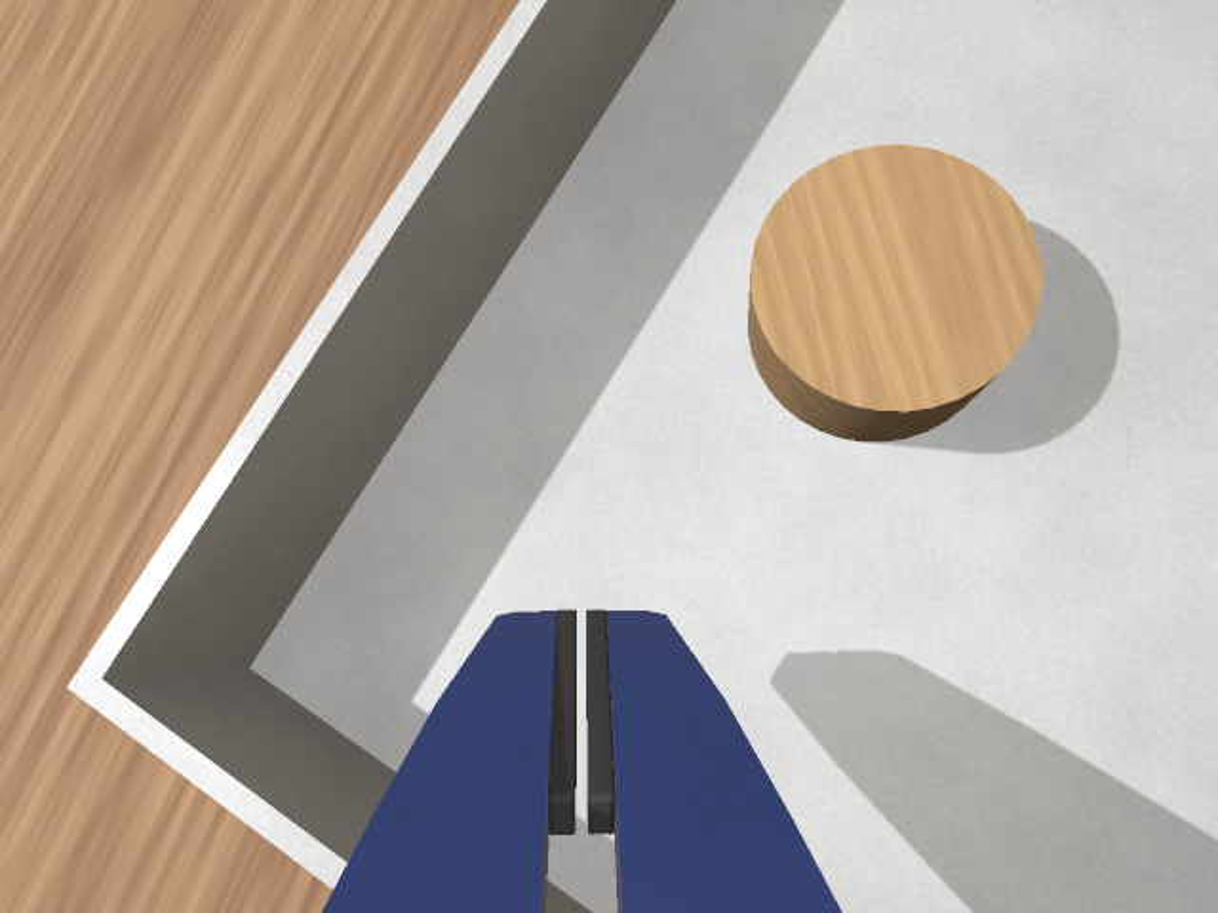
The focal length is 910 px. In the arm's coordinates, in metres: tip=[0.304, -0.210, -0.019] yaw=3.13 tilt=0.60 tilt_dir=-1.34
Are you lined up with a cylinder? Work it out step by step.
Cylinder: at (889, 291)
Where the gripper would land if lowered vertically: (620, 626)
Error right in the picture ~ 0.041 m
Error up in the picture ~ 0.045 m
Picture right, in the arm's axes = (cos(yaw), sin(yaw)) = (cos(3.13), sin(3.13)) = (-1.000, 0.012)
Picture up, in the arm's axes = (-sin(yaw), cos(yaw)) = (-0.012, -1.000)
Move = error right * picture right + error up * picture up = 0.041 * (-1.000, 0.012) + 0.045 * (-0.012, -1.000) = (-0.042, -0.045) m
New position = tip + move = (0.304, -0.210) + (-0.042, -0.045) = (0.262, -0.255) m
Distance to move = sqrt((-0.042)**2 + (-0.045)**2) = 0.062 m
Lined up (within 0.02 m)? 0.062 >= 0.02, so no
